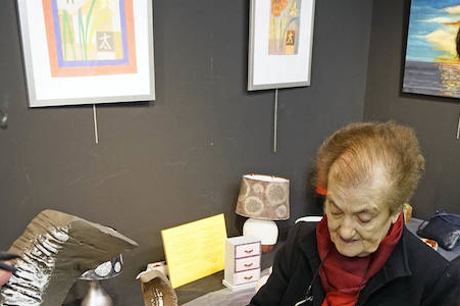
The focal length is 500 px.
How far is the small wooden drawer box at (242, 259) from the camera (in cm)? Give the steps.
Opposite edges: (242, 236), (242, 288)
Physical size: about 23.3 cm
Size in pixels = 288 - 236 = 52 px
Depth = focal length * physical size / size in pixels = 500 * 23.3 / 52 = 224.0 cm
